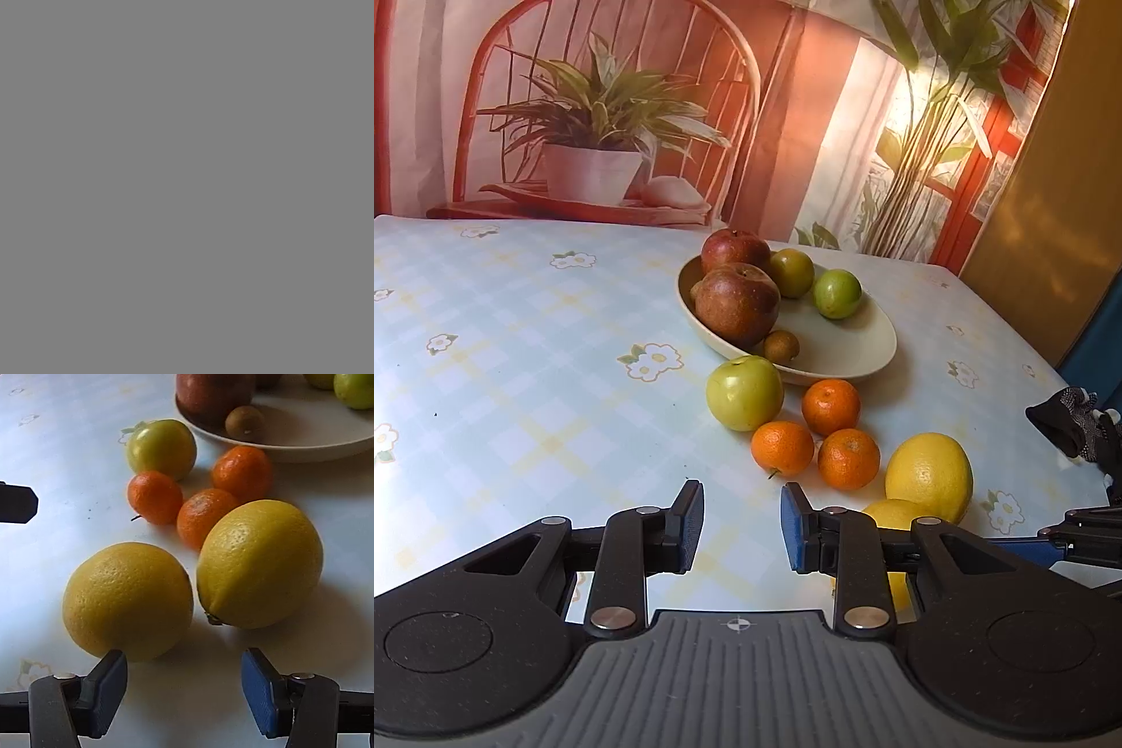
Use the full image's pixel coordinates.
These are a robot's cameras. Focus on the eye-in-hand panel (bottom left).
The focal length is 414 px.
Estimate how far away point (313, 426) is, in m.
0.308
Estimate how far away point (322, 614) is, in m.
0.206
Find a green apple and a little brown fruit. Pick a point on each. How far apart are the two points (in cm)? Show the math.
Green apple: pixel (161, 448), depth ≈ 26.7 cm
Little brown fruit: pixel (245, 421), depth ≈ 29.2 cm
Offset in the image plane ≈ 6.7 cm
Depth offset = 29.2 - 26.7 = 2.5 cm
Distance = √(offset in the image plane² + depth offset²) = √(6.7² + 2.5²) = 7.2 cm
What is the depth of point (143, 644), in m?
0.152
